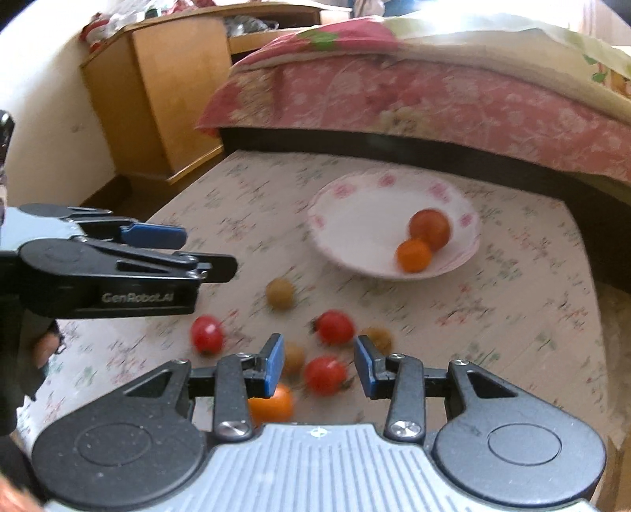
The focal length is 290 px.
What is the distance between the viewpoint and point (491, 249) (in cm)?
27.8

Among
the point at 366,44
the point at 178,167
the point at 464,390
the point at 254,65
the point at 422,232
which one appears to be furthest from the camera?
the point at 178,167

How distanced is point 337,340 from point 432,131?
30.8cm

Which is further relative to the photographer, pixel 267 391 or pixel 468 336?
pixel 468 336

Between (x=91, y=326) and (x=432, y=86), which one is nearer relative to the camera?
(x=91, y=326)

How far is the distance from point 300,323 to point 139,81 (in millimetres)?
812

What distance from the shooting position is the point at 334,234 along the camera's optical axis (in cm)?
30.5

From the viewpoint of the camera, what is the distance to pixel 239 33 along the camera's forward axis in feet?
2.471

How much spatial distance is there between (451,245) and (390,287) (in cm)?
7.8

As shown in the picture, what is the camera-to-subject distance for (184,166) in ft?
2.690

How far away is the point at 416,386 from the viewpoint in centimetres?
7.7

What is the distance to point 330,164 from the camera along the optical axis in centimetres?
43.2

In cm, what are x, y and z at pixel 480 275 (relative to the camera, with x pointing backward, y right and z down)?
(-25.8, 16.0, 0.2)

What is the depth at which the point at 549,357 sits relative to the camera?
18.7 centimetres

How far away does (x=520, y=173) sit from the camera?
1.039 feet

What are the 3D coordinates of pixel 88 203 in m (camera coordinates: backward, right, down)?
(-0.897, -0.935, -0.284)

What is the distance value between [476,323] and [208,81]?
975 millimetres

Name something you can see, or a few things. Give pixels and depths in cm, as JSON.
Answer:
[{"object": "white flowered plate", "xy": [355, 221], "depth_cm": 32.2}, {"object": "smaller orange fruit", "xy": [412, 255], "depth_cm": 24.9}, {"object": "red-orange fruit", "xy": [430, 229], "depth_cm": 25.4}]
